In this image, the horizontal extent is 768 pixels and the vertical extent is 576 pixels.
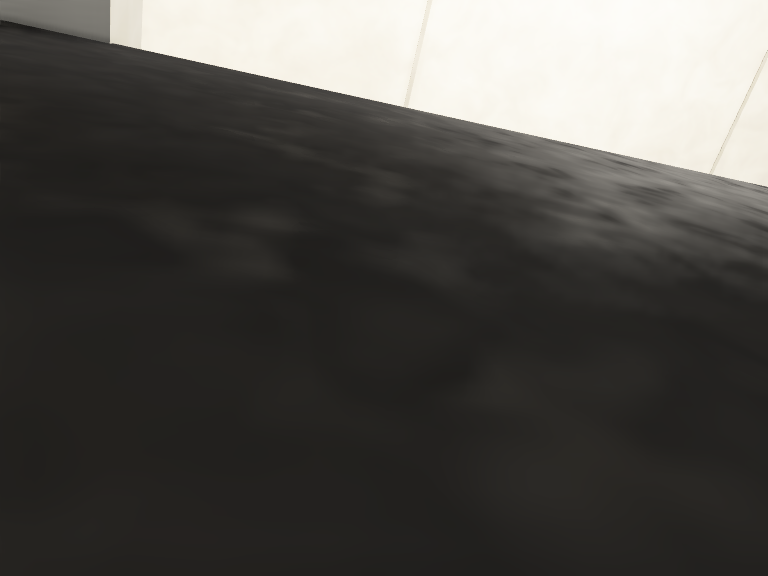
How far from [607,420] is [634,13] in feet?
14.51

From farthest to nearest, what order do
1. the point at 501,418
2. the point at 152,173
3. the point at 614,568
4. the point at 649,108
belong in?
the point at 649,108
the point at 152,173
the point at 501,418
the point at 614,568

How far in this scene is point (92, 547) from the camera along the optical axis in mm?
52

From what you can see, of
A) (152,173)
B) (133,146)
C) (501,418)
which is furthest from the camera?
(133,146)

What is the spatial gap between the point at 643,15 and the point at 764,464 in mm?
4455

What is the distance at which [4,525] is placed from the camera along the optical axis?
5.2cm

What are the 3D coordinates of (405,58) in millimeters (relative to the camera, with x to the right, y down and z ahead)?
(143, -1530, 3583)

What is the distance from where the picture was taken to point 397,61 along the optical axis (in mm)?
3583

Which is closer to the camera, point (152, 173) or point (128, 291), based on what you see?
point (128, 291)

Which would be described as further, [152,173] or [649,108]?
[649,108]

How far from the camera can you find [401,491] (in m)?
0.07

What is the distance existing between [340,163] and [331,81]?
359.9 centimetres

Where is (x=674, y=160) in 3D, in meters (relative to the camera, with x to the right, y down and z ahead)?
(2.297, -1.008, 4.250)

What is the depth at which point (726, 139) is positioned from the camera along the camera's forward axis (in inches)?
166.94

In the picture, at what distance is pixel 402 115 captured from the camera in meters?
0.47

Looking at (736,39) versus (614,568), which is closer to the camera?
(614,568)

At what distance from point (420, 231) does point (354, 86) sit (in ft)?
12.11

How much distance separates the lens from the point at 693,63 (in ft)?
12.90

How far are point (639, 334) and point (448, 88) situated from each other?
3.86 m

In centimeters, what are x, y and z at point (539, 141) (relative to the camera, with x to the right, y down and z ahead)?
(15.5, -14.6, 53.5)

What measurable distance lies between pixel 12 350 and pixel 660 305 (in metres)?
0.15

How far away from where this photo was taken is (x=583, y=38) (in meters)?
3.72

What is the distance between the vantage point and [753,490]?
8.4 cm
